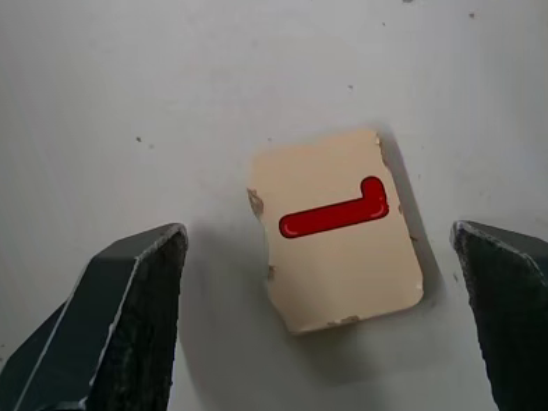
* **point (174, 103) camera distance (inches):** 4.5
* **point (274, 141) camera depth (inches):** 4.3
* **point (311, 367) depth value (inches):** 3.8
